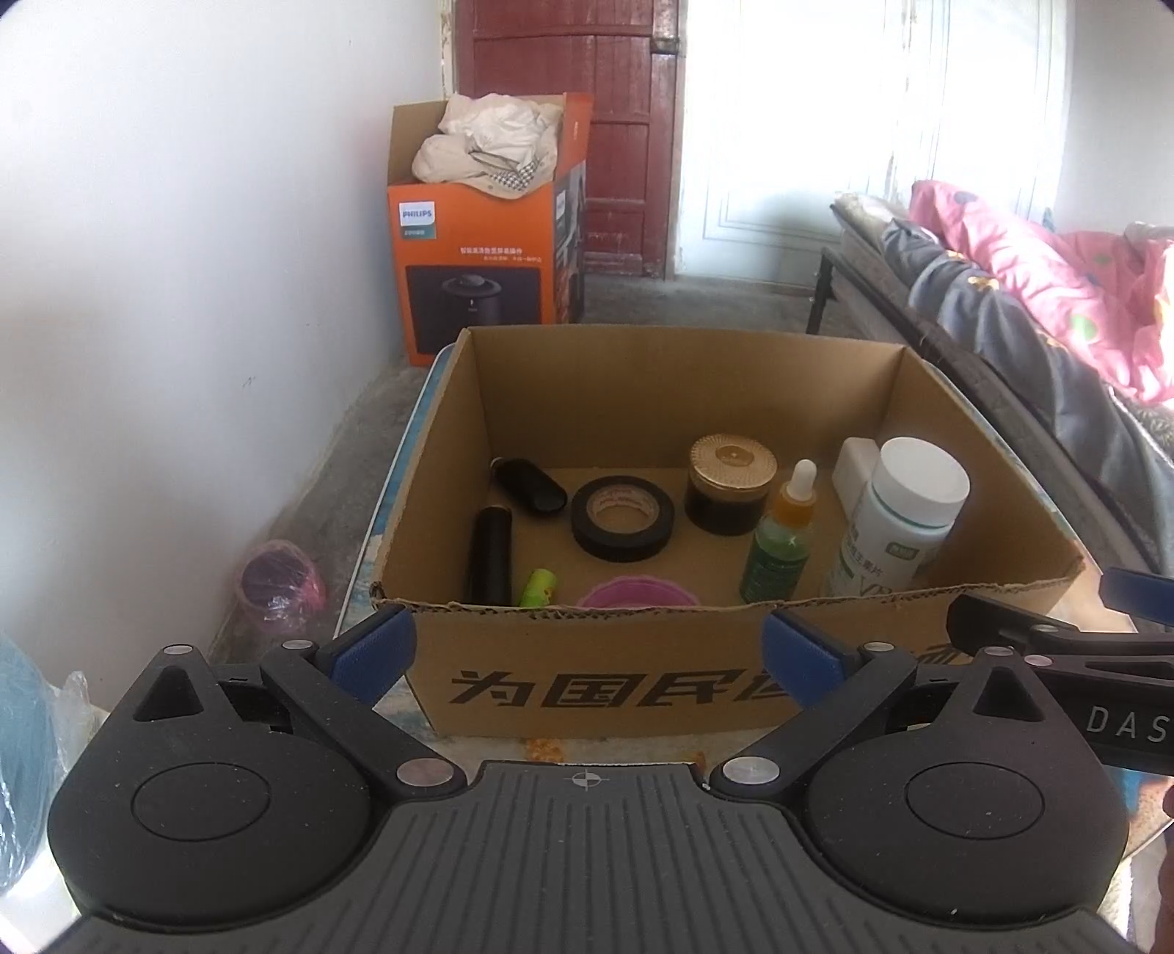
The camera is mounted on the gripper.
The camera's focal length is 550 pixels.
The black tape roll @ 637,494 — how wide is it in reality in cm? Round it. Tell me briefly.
In reality, the black tape roll @ 637,494 is 6 centimetres wide.
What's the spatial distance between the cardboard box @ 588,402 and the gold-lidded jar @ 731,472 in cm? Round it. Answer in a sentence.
The direct distance between the cardboard box @ 588,402 and the gold-lidded jar @ 731,472 works out to 10 centimetres.
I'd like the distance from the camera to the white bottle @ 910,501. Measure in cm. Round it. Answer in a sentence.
The camera is separated from the white bottle @ 910,501 by 22 centimetres.
